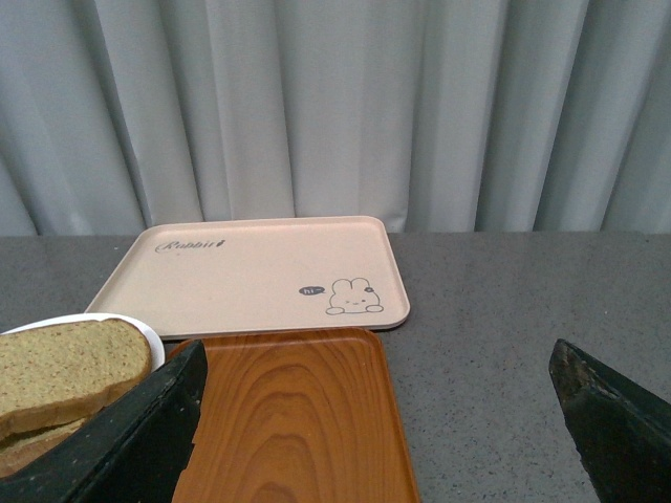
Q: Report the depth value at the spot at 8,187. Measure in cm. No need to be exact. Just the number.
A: 64
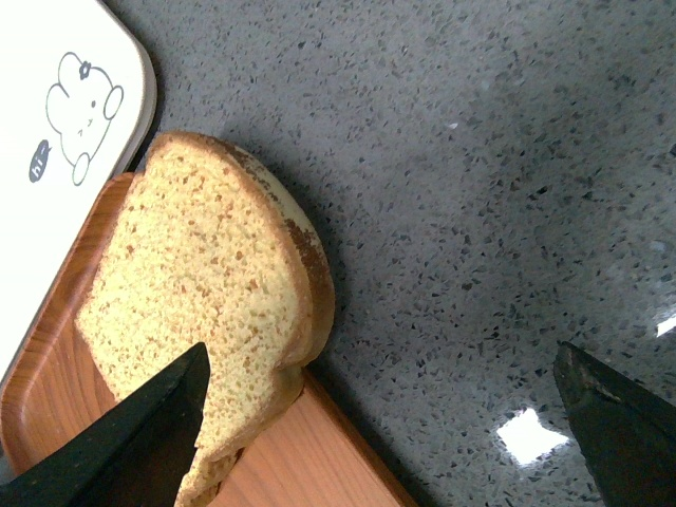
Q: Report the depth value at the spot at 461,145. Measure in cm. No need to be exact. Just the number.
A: 14
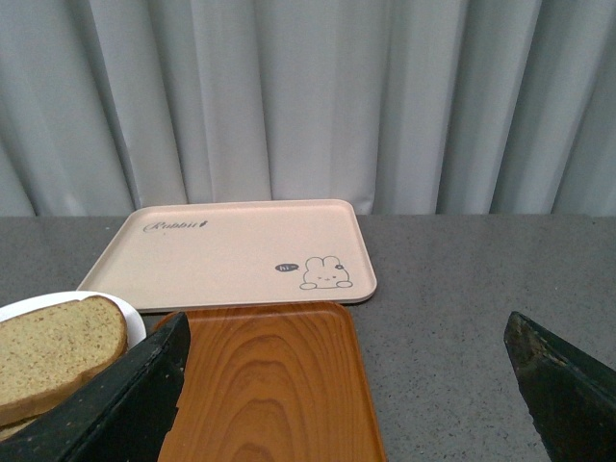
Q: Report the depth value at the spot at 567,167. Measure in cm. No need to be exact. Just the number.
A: 65
